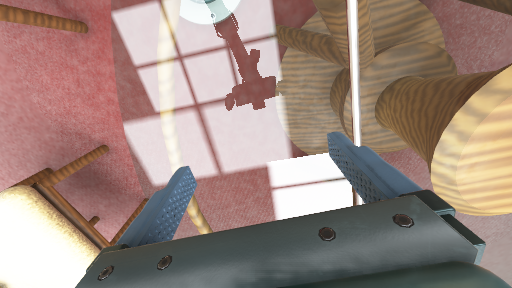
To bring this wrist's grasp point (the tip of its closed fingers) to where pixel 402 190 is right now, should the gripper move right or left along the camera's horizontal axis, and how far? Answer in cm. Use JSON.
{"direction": "right", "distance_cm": 5.7}

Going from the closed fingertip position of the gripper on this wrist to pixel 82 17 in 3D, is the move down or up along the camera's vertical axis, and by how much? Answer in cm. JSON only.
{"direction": "up", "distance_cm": 57.8}

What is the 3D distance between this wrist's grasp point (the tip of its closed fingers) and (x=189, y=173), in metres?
0.056

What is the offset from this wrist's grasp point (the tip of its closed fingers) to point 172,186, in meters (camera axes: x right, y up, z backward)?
(-0.059, -0.016, 0.023)

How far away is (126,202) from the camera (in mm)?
1272

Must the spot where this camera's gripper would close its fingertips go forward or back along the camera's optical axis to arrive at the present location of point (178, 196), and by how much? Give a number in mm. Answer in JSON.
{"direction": "back", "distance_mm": 24}

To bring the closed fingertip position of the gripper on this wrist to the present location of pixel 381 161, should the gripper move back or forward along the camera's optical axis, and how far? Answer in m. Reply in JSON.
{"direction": "back", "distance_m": 0.055}

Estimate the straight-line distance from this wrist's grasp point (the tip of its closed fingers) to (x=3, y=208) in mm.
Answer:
1058

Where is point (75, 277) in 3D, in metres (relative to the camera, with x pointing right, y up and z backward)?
(-0.792, -0.586, -0.831)

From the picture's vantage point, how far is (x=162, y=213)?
0.358 feet

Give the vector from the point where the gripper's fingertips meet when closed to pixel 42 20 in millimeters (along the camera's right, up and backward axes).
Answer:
(-764, 454, -524)

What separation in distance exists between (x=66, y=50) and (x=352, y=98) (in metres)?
1.273

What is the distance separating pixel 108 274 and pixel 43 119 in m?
1.491

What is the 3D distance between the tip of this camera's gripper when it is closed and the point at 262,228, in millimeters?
92

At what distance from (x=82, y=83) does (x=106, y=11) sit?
1.231 ft

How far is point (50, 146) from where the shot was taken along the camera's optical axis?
1101 mm

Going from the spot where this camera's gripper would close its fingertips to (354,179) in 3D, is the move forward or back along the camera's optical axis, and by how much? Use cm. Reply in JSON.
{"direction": "back", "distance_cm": 4.5}

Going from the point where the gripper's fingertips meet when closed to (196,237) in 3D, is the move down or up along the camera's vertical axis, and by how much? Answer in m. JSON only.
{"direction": "down", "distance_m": 0.019}

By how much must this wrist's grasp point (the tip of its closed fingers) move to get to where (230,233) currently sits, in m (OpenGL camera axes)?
(-0.010, -0.017, 0.089)

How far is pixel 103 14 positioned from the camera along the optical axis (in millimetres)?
841
